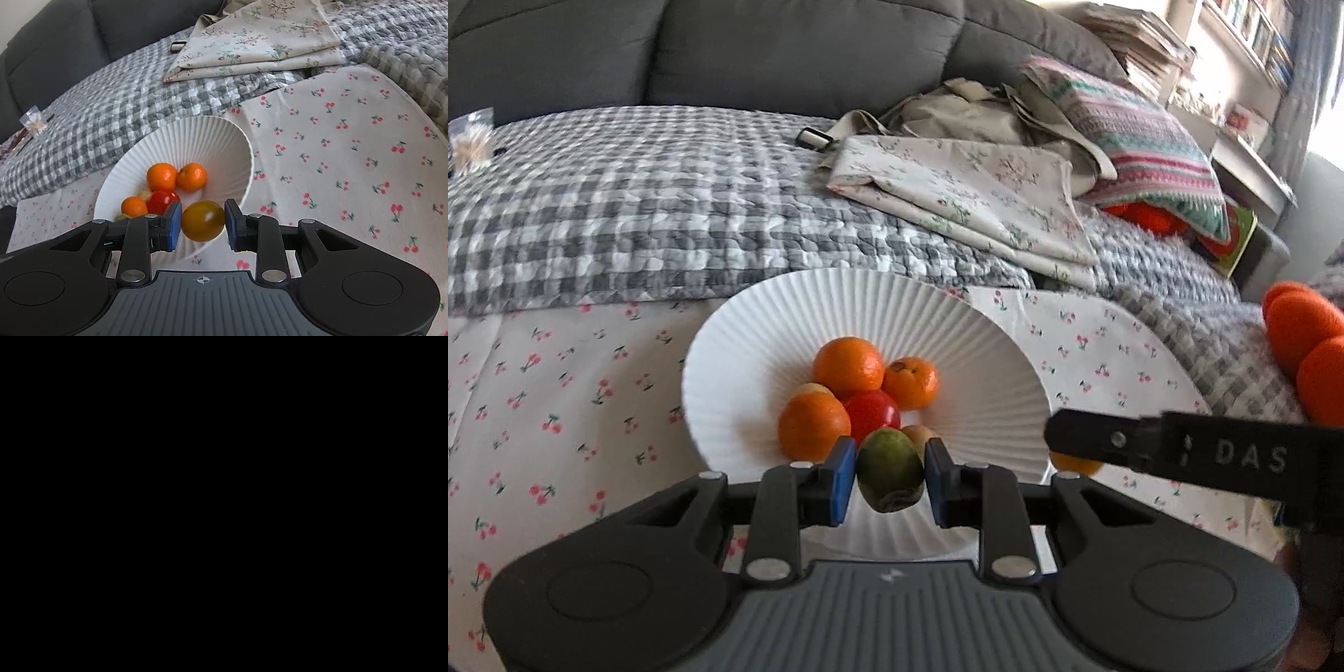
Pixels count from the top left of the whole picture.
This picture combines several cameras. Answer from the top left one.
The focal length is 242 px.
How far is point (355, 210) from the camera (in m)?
0.19
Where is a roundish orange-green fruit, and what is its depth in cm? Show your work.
Position in the image: (203, 220)
Opposite edges: (203, 200), (203, 242)
Apparent size = 242 - 200 = 42 px
Real size ≈ 2.4 cm
Depth = focal length × real size / apparent size = 242 × 2.4 / 42 = 13.8 cm
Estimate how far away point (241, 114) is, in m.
0.33
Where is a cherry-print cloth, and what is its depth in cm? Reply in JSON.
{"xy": [349, 150], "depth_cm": 22.6}
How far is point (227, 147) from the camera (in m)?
0.28
